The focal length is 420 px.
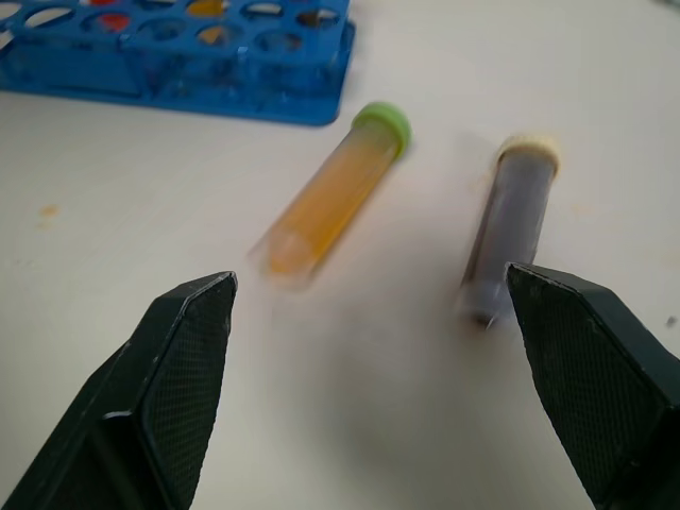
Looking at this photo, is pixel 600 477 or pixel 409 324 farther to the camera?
pixel 409 324

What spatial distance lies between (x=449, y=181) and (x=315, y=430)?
0.15m

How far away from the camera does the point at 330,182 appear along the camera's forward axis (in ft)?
0.67

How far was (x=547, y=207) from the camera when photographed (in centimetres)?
22.1

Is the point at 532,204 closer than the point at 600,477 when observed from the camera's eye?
No

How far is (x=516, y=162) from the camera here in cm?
20.9

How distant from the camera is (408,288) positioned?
191mm

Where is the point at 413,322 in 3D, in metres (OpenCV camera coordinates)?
(0.032, 0.030, 0.181)

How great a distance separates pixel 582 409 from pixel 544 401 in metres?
0.01

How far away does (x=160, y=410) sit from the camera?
61mm

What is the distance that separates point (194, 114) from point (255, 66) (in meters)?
0.05

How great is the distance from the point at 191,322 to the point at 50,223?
0.599ft

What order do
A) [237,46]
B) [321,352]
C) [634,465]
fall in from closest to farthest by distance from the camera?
[634,465] → [321,352] → [237,46]

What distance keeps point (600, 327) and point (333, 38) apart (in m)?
0.23

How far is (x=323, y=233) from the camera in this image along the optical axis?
0.20 m

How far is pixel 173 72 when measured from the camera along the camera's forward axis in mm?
252

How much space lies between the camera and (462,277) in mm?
195

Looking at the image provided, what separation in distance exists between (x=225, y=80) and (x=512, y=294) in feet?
0.72

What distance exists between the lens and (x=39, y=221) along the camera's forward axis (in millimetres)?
210

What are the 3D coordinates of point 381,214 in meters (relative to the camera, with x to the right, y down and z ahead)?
(0.022, -0.019, 0.215)

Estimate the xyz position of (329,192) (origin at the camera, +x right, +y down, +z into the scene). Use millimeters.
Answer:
(-4, -28, 201)

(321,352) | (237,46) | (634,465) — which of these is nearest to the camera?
(634,465)

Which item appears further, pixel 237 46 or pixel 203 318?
pixel 237 46
